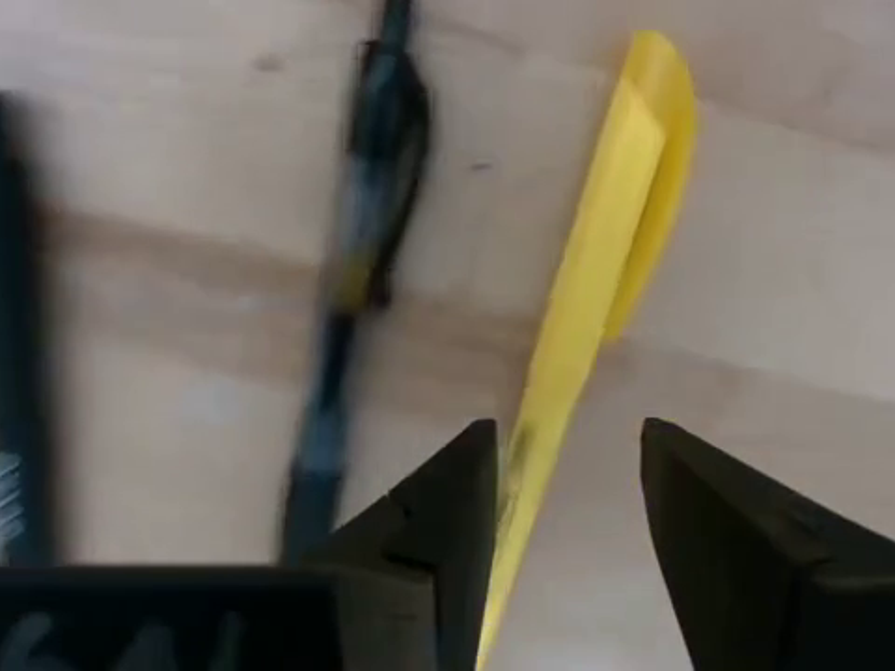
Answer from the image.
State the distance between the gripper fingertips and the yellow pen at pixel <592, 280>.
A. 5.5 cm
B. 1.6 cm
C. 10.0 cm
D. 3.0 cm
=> D. 3.0 cm
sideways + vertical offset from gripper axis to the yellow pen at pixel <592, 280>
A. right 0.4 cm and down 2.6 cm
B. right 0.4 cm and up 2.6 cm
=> B. right 0.4 cm and up 2.6 cm
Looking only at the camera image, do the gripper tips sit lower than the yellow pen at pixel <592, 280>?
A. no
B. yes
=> B. yes
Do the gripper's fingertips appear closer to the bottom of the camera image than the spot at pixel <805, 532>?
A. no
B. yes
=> A. no
